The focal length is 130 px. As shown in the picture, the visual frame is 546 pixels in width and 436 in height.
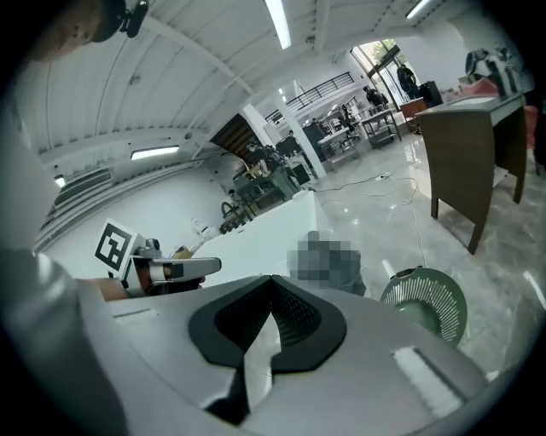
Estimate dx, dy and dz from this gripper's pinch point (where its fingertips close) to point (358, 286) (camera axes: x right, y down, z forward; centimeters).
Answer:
(30.1, 19.8, 26.0)

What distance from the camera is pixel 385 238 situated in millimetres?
793

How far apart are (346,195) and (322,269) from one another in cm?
163.4

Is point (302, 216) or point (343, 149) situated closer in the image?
point (302, 216)

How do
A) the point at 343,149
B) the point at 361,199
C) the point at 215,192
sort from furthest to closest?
the point at 215,192, the point at 343,149, the point at 361,199

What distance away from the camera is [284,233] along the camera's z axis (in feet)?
2.103

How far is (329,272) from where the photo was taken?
31.4cm

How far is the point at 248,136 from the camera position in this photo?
3.860m

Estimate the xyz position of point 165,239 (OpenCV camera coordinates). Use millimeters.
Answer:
(-2790, 652, 2706)

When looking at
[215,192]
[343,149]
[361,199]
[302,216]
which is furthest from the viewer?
[215,192]

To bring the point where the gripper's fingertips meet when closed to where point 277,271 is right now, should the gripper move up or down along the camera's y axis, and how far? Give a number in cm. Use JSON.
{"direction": "down", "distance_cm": 14.7}

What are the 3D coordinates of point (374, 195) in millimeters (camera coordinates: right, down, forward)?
(1155, -217, 1251)

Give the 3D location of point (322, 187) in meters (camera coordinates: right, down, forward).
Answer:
(0.923, -0.512, 2.367)

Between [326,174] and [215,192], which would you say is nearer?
[326,174]

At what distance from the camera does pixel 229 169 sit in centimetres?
464.9

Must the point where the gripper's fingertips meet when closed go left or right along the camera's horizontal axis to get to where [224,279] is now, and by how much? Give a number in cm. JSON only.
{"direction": "left", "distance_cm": 23.5}

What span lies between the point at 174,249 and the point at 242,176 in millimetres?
2744

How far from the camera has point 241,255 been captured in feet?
2.283

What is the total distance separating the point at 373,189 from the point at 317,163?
173.8 cm

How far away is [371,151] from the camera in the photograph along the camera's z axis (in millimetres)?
2424

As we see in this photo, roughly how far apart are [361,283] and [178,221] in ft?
13.477

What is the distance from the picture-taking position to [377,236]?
858 mm

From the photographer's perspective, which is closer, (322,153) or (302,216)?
(302,216)

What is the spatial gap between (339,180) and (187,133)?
3387 millimetres

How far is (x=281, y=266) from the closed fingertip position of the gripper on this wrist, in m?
0.361

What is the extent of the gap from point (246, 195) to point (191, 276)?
354.6 centimetres

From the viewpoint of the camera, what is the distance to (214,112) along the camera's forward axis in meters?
2.625
